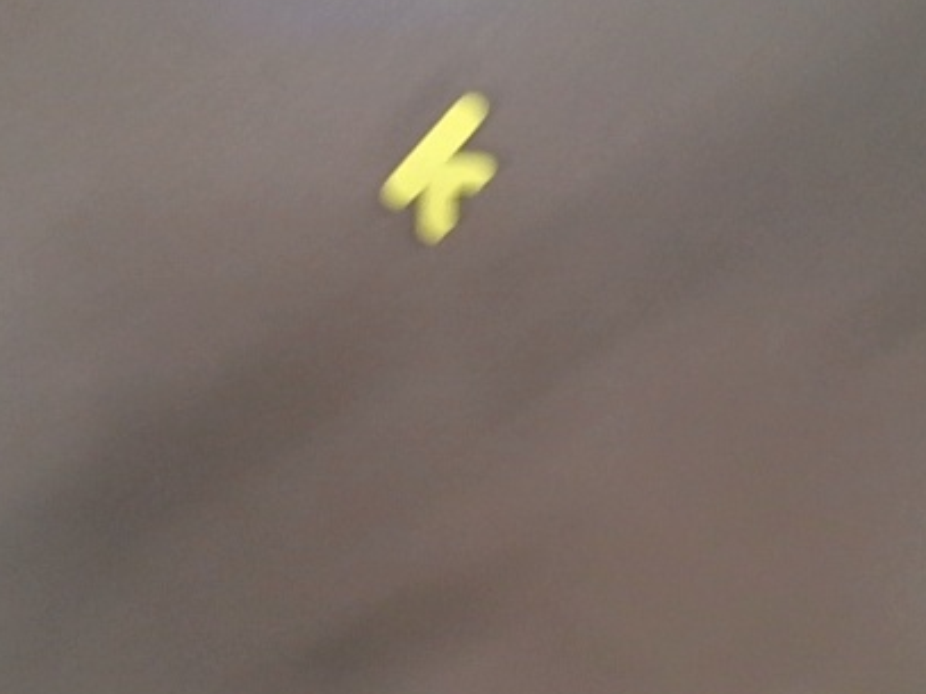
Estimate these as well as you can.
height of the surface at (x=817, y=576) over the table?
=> 0 mm
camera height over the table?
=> 257 mm
